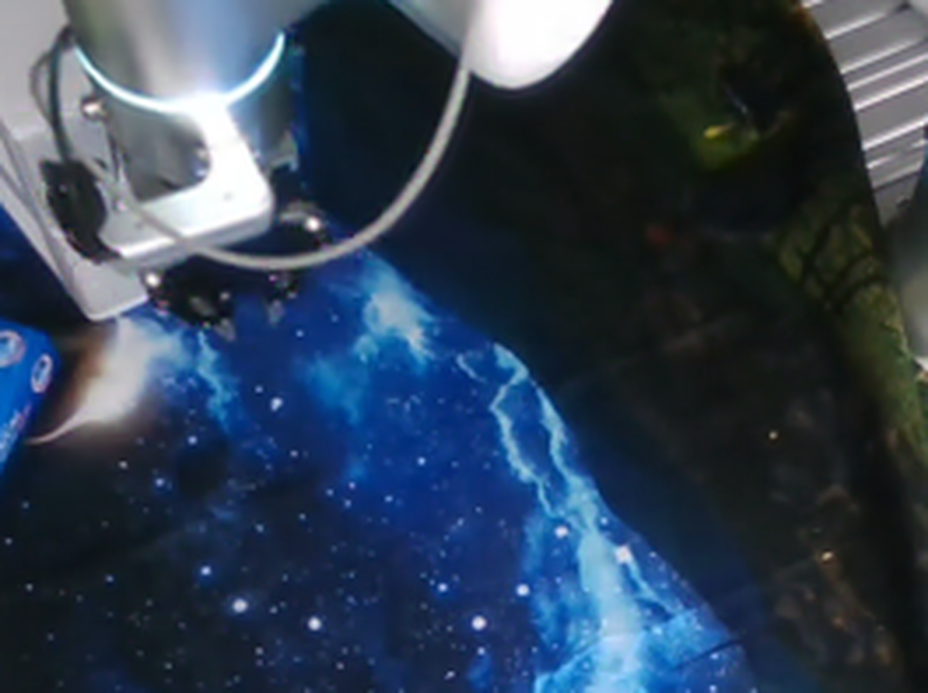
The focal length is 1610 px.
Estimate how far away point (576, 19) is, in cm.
73.4
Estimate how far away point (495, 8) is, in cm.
71.0
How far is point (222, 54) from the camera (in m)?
0.733
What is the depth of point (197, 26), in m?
0.708
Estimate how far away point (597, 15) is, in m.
0.752
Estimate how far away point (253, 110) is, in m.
0.790
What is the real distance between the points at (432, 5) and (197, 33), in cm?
10.5
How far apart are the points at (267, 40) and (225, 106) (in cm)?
4.1
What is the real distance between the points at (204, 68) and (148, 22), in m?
0.042
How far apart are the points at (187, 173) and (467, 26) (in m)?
0.183
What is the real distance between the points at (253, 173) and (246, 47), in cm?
10.2
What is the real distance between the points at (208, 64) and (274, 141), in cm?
9.9
